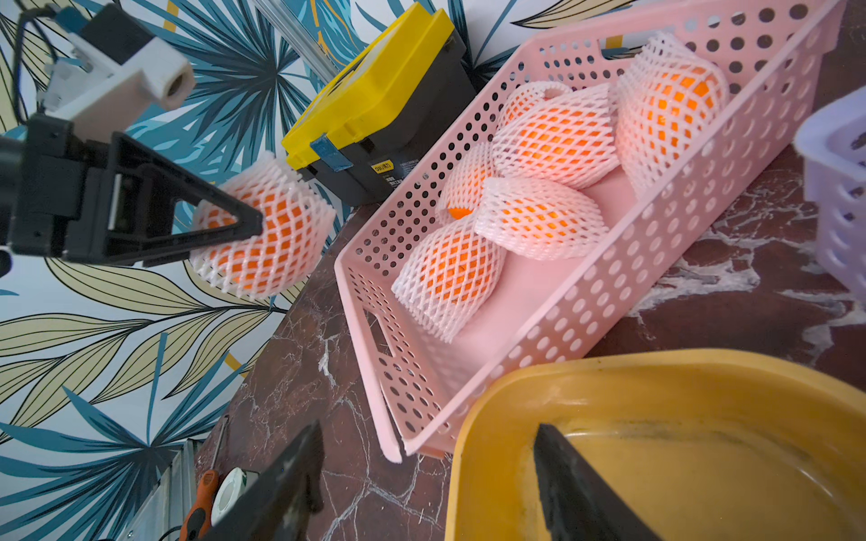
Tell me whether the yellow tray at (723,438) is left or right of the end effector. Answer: right
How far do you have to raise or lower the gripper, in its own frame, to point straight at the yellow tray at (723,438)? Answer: 2.0 inches down
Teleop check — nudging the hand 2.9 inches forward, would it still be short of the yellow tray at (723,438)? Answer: no
